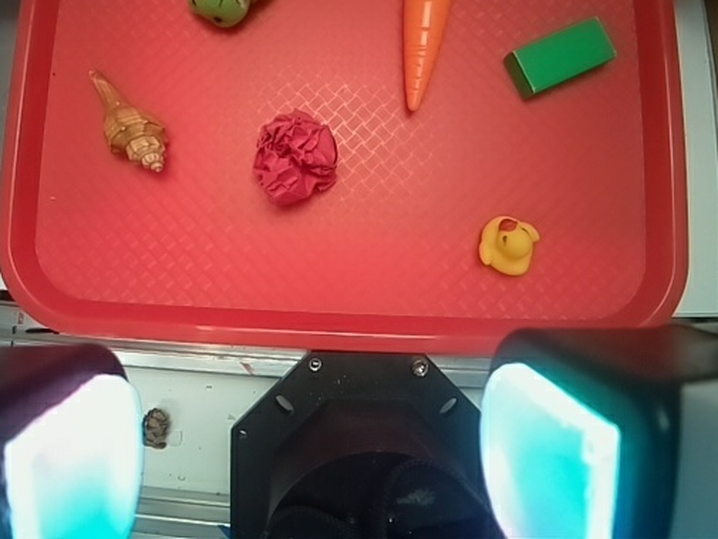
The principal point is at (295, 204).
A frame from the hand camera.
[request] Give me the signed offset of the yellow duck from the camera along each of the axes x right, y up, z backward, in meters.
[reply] 0.116, -0.023, -0.252
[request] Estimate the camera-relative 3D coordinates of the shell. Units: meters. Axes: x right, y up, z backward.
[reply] -0.094, 0.045, -0.263
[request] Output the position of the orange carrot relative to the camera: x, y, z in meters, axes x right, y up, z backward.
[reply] 0.075, 0.113, -0.265
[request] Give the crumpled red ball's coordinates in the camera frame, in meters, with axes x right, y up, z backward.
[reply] 0.001, 0.024, -0.246
